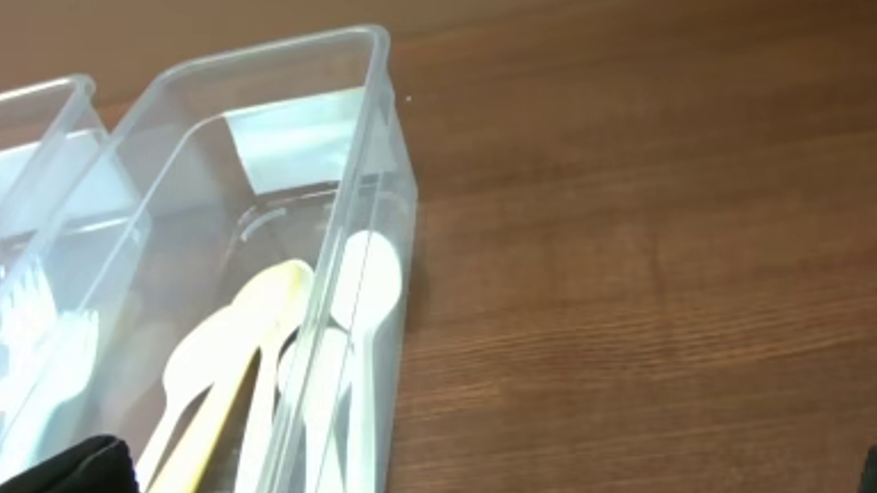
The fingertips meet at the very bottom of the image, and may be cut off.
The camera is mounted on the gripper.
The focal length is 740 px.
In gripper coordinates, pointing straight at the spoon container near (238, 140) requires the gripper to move down.
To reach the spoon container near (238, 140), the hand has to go left.
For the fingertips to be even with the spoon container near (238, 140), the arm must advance 334 mm.
